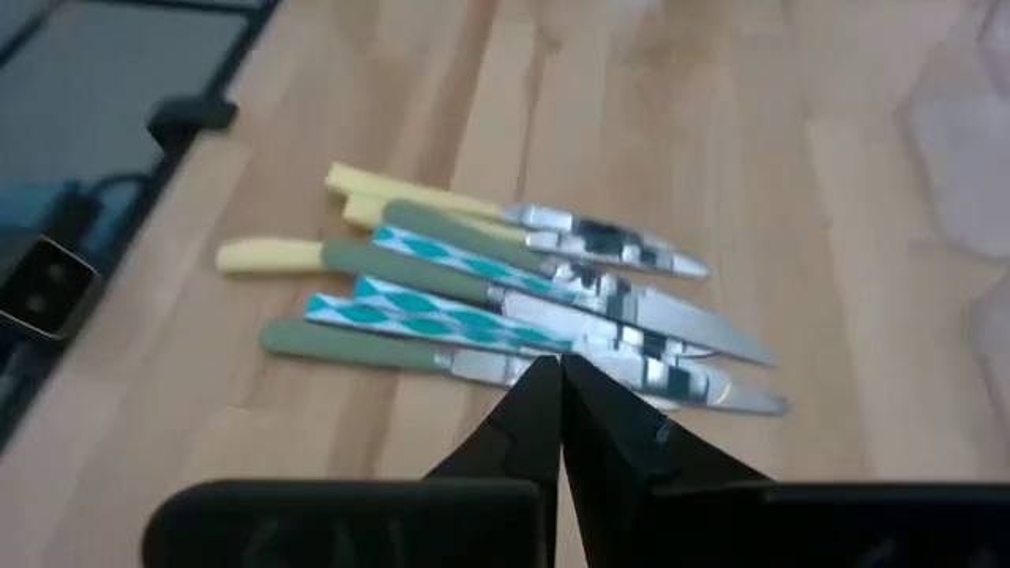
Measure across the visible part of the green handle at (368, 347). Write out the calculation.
Physical size ≈ 9.8 cm
Endpoints: (261, 333), (434, 356)
Size in the image = √((434 - 261)² + (356 - 333)²) = 175 px
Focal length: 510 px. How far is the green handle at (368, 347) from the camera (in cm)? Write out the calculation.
Depth = focal length · physical size / size in the image = 510 · 9.8 / 175 = 28.6 cm
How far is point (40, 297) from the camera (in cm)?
26.8
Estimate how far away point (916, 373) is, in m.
0.26
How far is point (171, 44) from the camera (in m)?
0.43
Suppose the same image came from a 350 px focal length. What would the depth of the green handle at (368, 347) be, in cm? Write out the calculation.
Depth = focal length · physical size / size in the image = 350 · 9.8 / 175 = 19.6 cm
